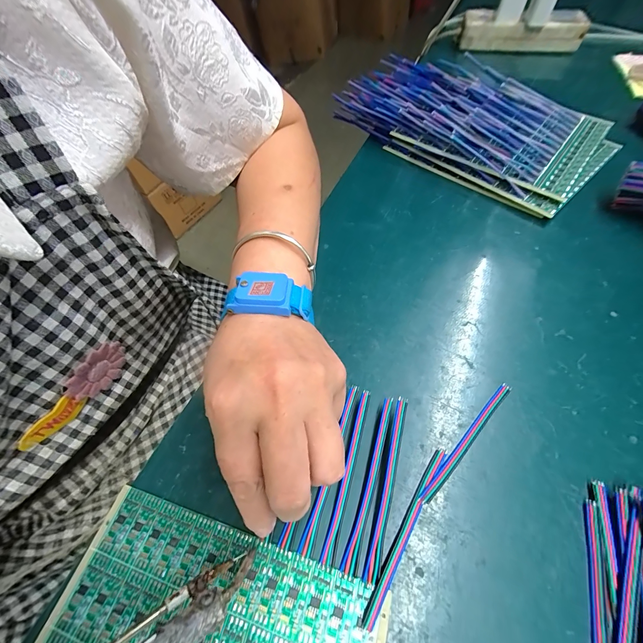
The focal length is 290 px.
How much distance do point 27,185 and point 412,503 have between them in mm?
244

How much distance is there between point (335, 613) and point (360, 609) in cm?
1.3

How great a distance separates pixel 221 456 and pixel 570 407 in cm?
22.0

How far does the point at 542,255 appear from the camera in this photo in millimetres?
265

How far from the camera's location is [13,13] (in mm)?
116

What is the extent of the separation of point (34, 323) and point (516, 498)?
0.275 m

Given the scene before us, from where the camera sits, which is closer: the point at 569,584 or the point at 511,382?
the point at 569,584

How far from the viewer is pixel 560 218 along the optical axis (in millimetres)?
282

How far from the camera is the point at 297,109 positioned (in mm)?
270

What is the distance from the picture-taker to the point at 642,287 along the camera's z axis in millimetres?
243

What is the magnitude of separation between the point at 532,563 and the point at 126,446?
27.4 centimetres

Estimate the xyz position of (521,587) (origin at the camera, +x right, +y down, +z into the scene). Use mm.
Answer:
(101, 135, 147)

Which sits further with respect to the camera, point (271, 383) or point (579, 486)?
point (579, 486)

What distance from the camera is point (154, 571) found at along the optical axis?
0.157 metres

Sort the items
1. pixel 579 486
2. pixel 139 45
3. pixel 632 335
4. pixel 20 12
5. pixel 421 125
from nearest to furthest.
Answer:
pixel 20 12 → pixel 139 45 → pixel 579 486 → pixel 632 335 → pixel 421 125

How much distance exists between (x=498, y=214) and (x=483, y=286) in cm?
10.6

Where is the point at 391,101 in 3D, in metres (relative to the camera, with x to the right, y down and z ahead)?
(0.087, -0.272, 0.357)

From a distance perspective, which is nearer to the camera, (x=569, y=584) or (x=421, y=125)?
(x=569, y=584)

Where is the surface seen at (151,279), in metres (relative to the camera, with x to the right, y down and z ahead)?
(-0.111, -0.028, 0.189)

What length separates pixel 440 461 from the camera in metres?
0.179

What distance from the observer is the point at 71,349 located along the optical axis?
0.163 m

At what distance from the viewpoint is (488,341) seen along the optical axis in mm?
222

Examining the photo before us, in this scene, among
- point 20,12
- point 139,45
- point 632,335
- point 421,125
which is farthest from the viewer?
point 421,125
